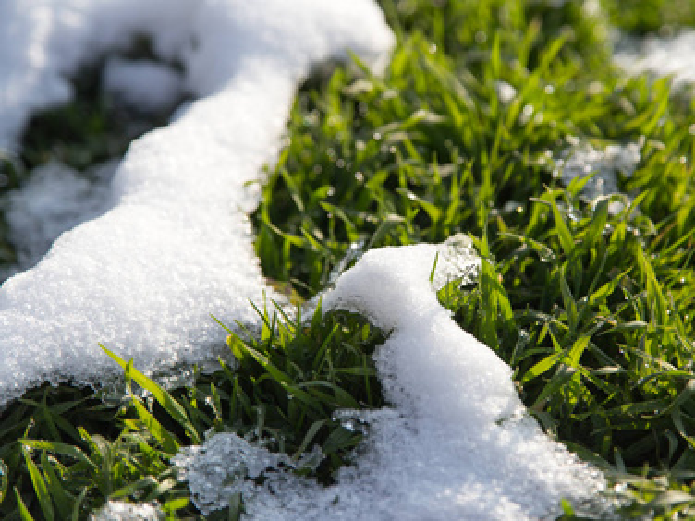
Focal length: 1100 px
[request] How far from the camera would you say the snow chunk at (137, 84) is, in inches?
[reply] 34.7 inches.
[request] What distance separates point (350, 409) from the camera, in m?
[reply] Close to 0.641 meters.
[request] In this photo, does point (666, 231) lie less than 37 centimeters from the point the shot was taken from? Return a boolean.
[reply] False
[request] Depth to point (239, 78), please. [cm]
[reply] 81.9 centimeters or so.
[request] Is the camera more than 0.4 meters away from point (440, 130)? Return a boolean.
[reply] True
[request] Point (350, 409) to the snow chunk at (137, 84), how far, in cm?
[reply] 38.2 centimeters or so.
